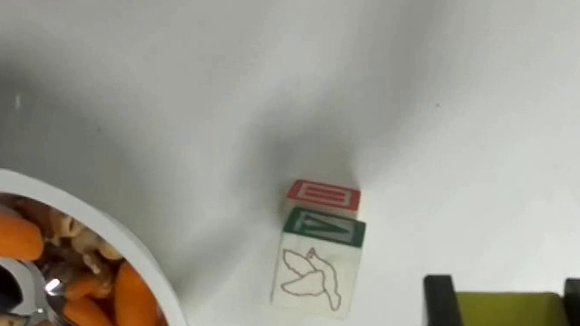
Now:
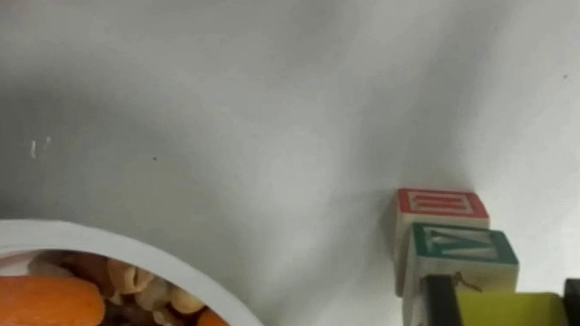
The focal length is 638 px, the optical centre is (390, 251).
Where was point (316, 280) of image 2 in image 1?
[224, 246]
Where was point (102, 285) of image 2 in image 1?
[43, 228]
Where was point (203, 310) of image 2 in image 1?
[123, 260]
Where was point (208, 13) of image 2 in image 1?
[153, 20]
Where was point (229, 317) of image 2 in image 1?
[140, 269]
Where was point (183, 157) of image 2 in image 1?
[122, 132]
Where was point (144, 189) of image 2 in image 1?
[89, 155]
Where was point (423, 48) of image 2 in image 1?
[324, 69]
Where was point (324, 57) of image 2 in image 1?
[244, 66]
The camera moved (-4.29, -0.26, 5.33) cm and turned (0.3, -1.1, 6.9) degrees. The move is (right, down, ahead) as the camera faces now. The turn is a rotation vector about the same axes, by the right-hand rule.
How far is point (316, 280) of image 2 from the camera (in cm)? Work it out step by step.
In image 1: (224, 246)
Lens distortion: small
With the camera's turn undone = (224, 246) rotated by (-0.3, 1.1, -6.9) degrees = (238, 268)
Parallax in x = 238 - 316 = -78 px
Pixels from centre = 238 - 390 = -152 px
Depth = (focal length · move right - pixels from centre · move ahead) / parallax = (638 · (-4.29) - (-152) · 5.33) / (-78) = (-2737.02 - (-810.16)) / (-78) = -1926.86 / (-78) = 24.7 cm
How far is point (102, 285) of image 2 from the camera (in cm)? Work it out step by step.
In image 1: (43, 228)
Lens distortion: small
With the camera's turn undone = (43, 228) rotated by (-0.3, 1.1, -6.9) degrees = (59, 272)
Parallax in x = 59 - 102 = -43 px
Pixels from centre = 59 - 390 = -331 px
Depth = (focal length · move right - pixels from centre · move ahead) / parallax = (638 · (-4.29) - (-331) · 5.33) / (-43) = (-2737.02 - (-1764.23)) / (-43) = -972.79 / (-43) = 22.6 cm
